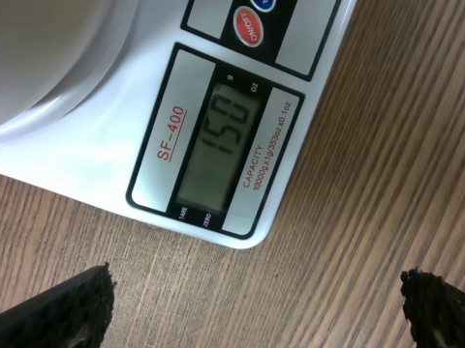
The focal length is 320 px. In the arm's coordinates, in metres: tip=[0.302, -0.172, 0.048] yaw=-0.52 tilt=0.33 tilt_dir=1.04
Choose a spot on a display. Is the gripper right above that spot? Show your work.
Display: at (217, 158)
Going straight down, the gripper lands at: (264, 238)
Error right in the picture ≈ -0.020 m
Error up in the picture ≈ 0.036 m
Picture right, in the arm's axes = (cos(yaw), sin(yaw)) = (cos(-0.52), sin(-0.52)) = (0.868, -0.497)
Picture up, in the arm's axes = (-sin(yaw), cos(yaw)) = (0.497, 0.868)
Move = error right × picture right + error up × picture up = -0.020 × (0.868, -0.497) + 0.036 × (0.497, 0.868) = (0.001, 0.041) m
Goal = tip + move = (0.302, -0.172) + (0.001, 0.041) = (0.303, -0.131) m
Length of the move = √(0.001² + 0.041²) = 0.041 m
Lined up (within 0.02 m)? 0.041 ≥ 0.02, so no
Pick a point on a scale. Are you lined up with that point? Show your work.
Scale: at (171, 149)
Going straight down, the gripper lands at: (264, 238)
Error right in the picture ≈ -0.038 m
Error up in the picture ≈ 0.040 m
Picture right, in the arm's axes = (cos(yaw), sin(yaw)) = (cos(-0.52), sin(-0.52)) = (0.868, -0.497)
Picture up, in the arm's axes = (-sin(yaw), cos(yaw)) = (0.497, 0.868)
Move = error right × picture right + error up × picture up = -0.038 × (0.868, -0.497) + 0.040 × (0.497, 0.868) = (-0.013, 0.054) m
Goal = tip + move = (0.302, -0.172) + (-0.013, 0.054) = (0.289, -0.118) m
Length of the move = √((-0.013)² + 0.054²) = 0.056 m
Lined up (within 0.02 m)? 0.056 ≥ 0.02, so no
